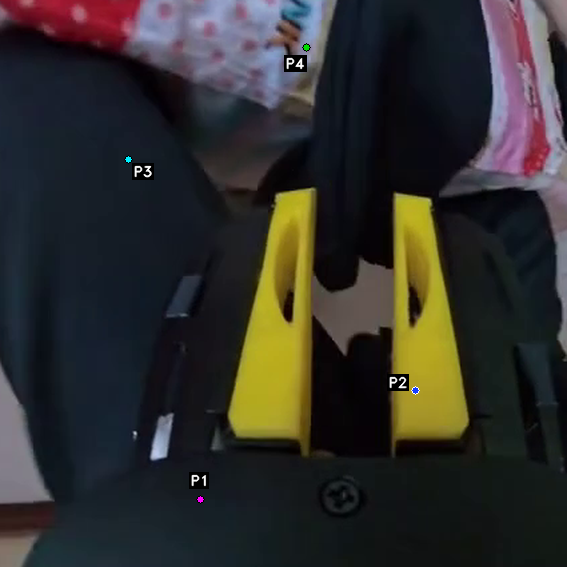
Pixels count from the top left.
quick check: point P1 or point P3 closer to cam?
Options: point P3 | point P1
point P1
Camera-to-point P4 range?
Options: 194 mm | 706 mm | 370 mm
194 mm
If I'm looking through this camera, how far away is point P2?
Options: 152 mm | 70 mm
70 mm
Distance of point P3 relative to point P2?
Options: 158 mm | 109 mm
158 mm
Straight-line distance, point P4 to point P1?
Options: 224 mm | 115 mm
224 mm
